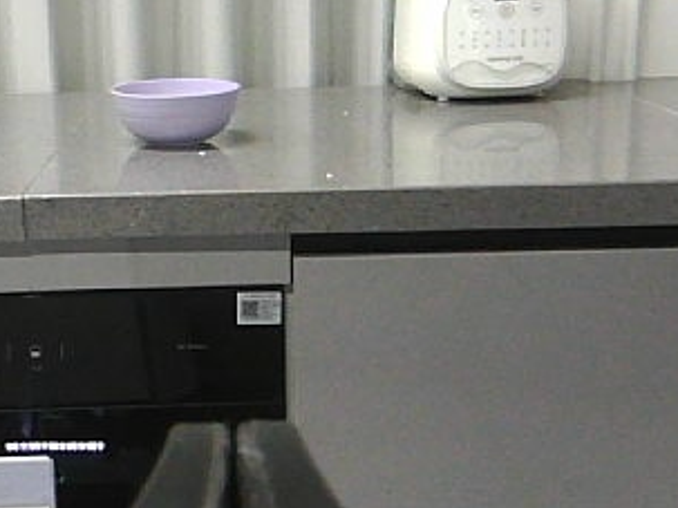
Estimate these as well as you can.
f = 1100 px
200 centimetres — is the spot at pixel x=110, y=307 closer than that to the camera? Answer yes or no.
yes

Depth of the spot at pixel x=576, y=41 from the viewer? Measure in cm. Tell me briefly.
About 153.7 centimetres from the camera.

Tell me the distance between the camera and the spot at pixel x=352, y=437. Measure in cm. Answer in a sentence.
It's roughly 100.3 centimetres from the lens.

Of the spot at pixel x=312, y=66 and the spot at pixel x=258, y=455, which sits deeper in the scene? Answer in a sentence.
It would be the spot at pixel x=312, y=66.

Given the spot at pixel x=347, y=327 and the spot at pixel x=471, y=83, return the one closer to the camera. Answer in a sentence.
Pretty sure it's the spot at pixel x=347, y=327.

